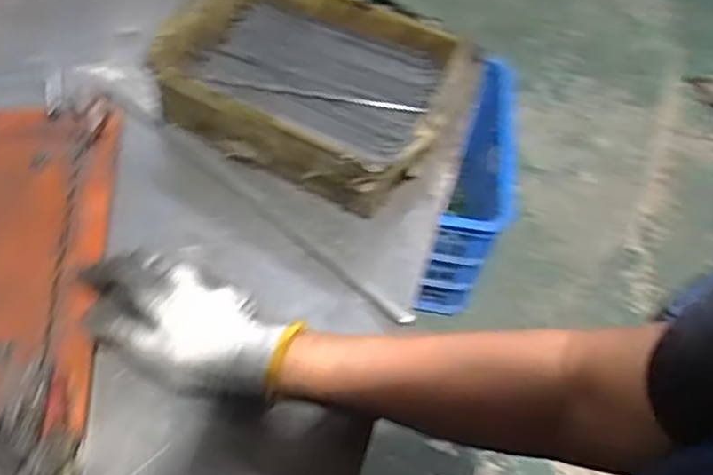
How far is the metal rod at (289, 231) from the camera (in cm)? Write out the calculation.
Edges: (153, 119), (410, 322)
Real size ≈ 27.8 cm
Size in the image = √((410 − 153)² + (322 − 119)²) = 328 px
Focal length ≈ 680 px
Distance = focal length × real size ÷ size in the image = 680 × 27.8 ÷ 328 = 57.6 cm
